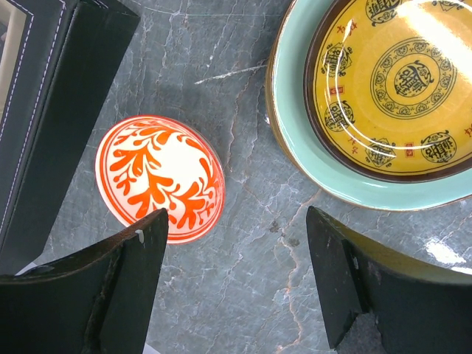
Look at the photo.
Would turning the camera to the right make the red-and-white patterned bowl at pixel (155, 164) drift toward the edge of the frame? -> Yes
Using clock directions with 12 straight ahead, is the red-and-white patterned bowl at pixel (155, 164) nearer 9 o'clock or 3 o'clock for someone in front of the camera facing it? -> 3 o'clock
